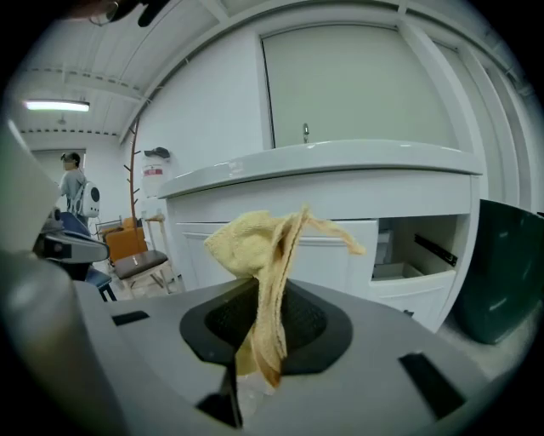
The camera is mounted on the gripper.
the cabinet seen at (331, 247) range from camera - 24.5 centimeters
depth at the cloth seen at (264, 255) - 9.4 centimeters
viewer distance to pixel (264, 316) - 9.2 centimeters
pixel (323, 267) distance from the cloth seen at (264, 255) - 21.9 centimeters
pixel (322, 270) depth - 25.9 centimeters
camera depth of pixel (323, 267) - 25.7 centimeters
range pixel (264, 316) to the cabinet seen at (331, 247) - 20.2 centimeters
